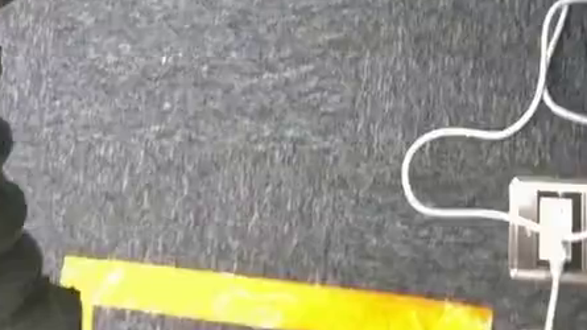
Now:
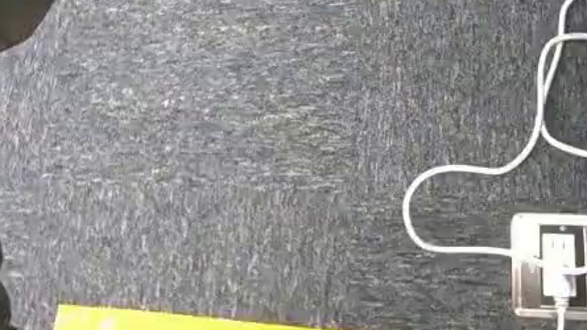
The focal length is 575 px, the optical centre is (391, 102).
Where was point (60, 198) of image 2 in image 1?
[61, 153]
